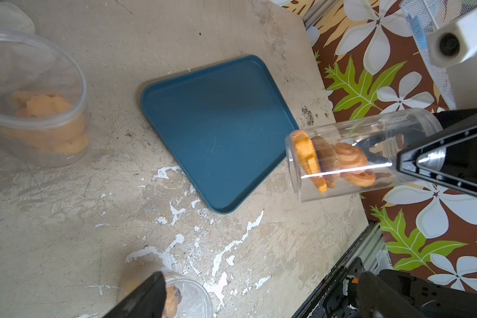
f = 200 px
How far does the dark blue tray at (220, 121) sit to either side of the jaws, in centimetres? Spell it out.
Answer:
Left: eight centimetres
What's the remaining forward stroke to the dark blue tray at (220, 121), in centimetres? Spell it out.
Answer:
Thirty centimetres
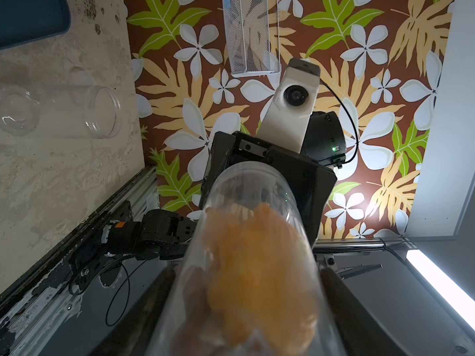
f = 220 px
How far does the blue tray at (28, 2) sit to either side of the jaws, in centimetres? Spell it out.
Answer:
Left: thirty centimetres
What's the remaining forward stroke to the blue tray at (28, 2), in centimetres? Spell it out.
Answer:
Twenty-nine centimetres
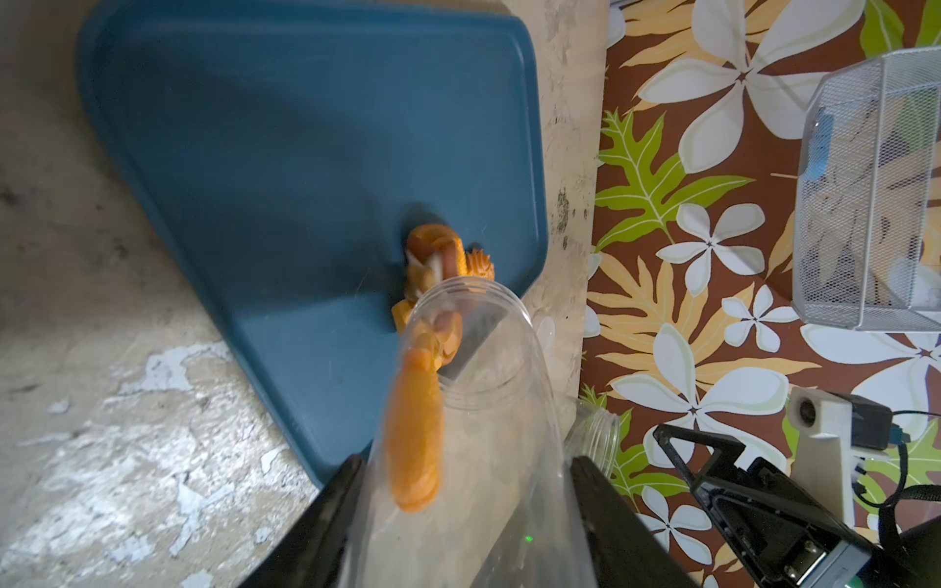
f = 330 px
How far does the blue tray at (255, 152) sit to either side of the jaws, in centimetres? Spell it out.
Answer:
Left: nine centimetres
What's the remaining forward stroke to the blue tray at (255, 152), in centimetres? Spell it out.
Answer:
Eight centimetres
